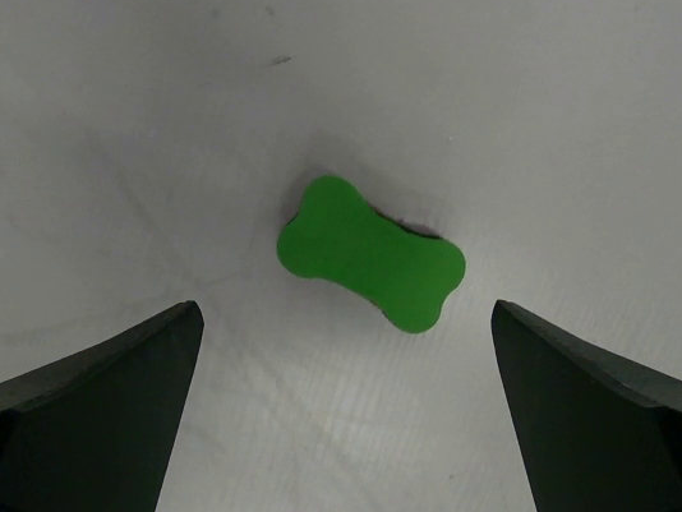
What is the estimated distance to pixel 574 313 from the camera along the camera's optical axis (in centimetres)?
22.3

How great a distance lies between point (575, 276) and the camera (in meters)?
0.22

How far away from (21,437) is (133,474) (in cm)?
4.3

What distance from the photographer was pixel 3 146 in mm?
186

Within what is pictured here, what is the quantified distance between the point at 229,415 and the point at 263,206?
0.09 metres

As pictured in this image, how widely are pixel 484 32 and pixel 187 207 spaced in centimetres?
13.7

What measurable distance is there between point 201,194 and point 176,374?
0.08 metres

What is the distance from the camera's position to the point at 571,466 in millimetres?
100

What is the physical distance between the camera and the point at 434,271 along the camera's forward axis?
19.6cm

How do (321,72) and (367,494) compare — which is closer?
(321,72)

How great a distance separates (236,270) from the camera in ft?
0.67

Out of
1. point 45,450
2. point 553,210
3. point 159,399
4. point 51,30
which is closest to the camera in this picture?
point 45,450

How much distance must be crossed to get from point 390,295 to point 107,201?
0.377 feet

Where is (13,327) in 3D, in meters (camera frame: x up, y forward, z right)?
(-0.028, 0.198, -0.129)

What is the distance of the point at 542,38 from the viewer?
0.20 meters

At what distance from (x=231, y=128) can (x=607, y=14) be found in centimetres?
16.0

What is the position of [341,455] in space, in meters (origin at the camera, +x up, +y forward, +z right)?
(-0.089, 0.223, 0.000)

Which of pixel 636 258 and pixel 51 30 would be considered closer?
pixel 51 30

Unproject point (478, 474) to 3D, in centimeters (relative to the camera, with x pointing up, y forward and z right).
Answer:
(-10.2, 23.2, 6.4)

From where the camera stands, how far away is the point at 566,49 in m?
0.20

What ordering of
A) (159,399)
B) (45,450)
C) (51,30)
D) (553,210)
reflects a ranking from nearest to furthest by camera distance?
(45,450), (159,399), (51,30), (553,210)

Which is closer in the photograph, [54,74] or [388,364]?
[54,74]

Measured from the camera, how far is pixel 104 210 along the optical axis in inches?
7.63
